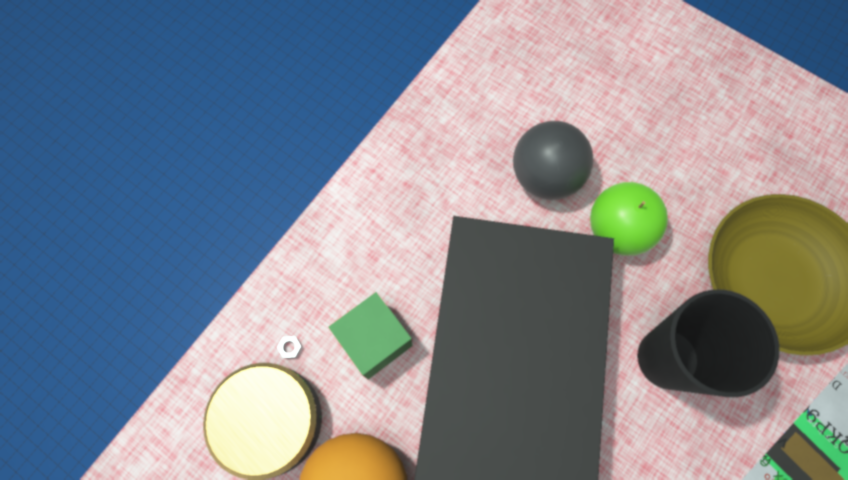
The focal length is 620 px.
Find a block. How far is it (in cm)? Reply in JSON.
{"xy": [371, 336], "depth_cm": 46.5}
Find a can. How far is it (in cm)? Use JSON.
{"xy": [262, 421], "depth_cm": 45.8}
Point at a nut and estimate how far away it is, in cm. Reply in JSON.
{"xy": [285, 342], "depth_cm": 50.4}
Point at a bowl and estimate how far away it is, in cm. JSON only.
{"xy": [787, 268], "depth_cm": 52.0}
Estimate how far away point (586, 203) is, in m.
0.54
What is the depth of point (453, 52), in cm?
58.9
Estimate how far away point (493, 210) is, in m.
0.54
